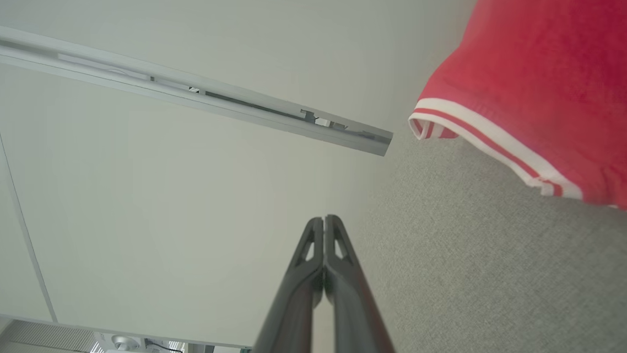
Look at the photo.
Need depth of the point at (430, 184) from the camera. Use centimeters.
about 28.6cm
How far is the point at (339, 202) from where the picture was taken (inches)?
about 32.2in
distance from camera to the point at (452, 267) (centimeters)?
about 22.0cm
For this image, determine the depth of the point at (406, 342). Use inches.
about 9.8in
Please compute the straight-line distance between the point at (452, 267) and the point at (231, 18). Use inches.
about 25.9in
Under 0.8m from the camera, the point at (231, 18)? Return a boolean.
true
